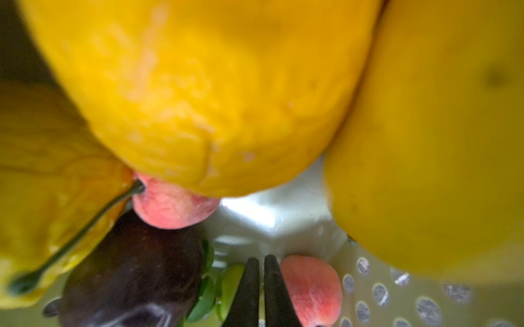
In the gripper's own coordinates, how far up or down is the pink peach near (x=312, y=289) from its approach axis?
0.9 inches down
Say whether the arm needs to shift left or right to align with the dark fruit near (x=133, y=269).
Left
